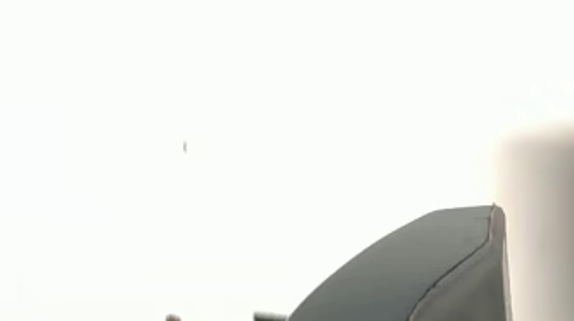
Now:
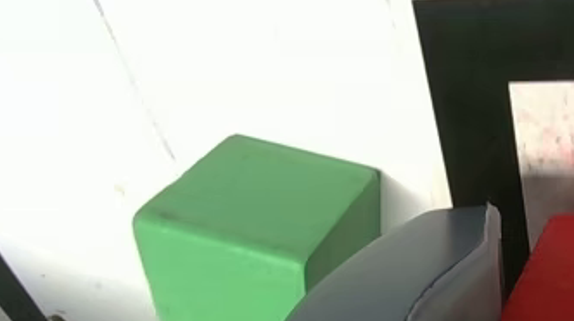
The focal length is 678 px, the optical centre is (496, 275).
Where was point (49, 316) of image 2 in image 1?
out of view
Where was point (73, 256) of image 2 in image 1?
out of view
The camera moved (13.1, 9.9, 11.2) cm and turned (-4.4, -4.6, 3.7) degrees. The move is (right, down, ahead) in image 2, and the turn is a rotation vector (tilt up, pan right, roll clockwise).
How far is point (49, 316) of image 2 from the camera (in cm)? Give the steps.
Match in image 1: out of view, so can't triangulate
Estimated depth ~ 24.5 cm
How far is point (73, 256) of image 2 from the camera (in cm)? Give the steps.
Match in image 1: out of view, so can't triangulate
Estimated depth ~ 21.9 cm
